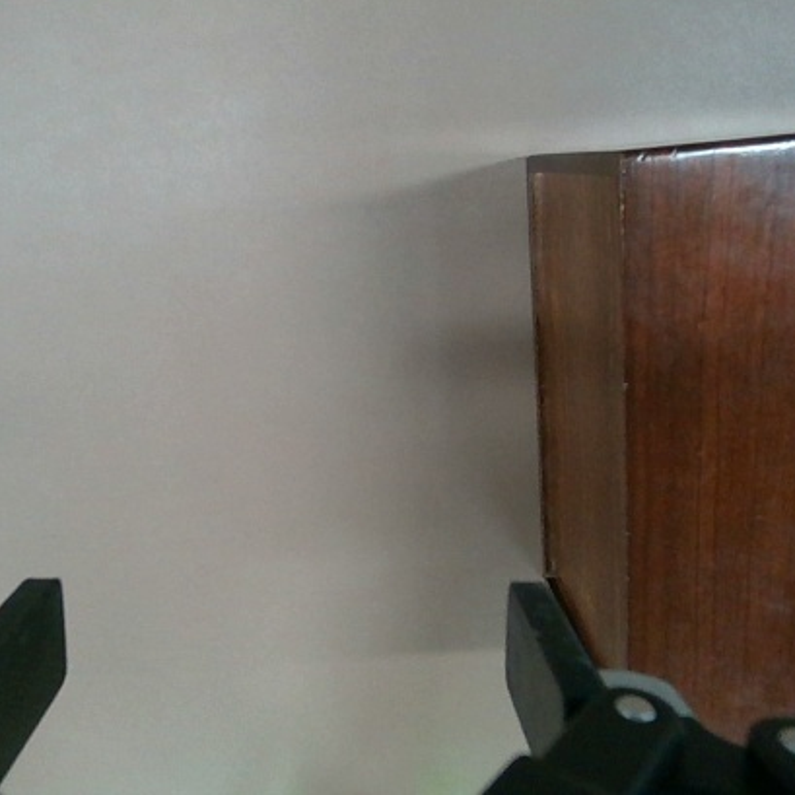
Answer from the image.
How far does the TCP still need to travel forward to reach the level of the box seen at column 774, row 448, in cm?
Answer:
20.9 cm.
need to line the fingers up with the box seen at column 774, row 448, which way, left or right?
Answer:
Right.
